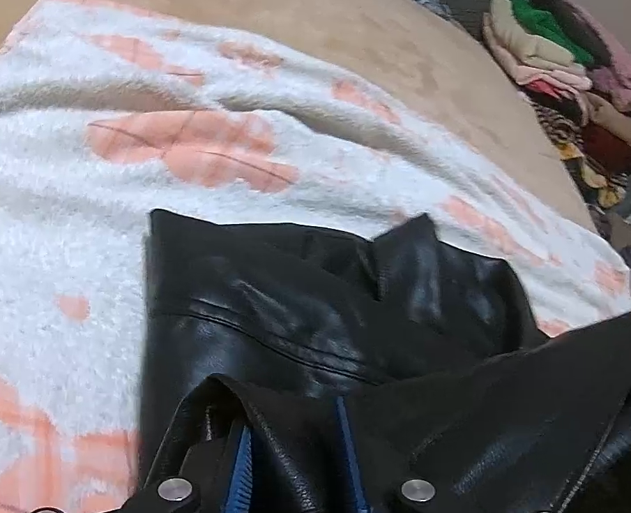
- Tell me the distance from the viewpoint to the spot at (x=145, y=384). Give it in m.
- around 0.163 meters
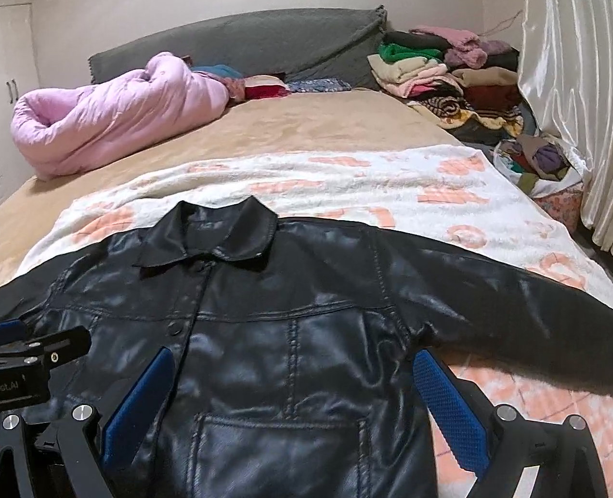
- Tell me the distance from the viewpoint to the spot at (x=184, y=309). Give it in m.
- around 0.297 meters
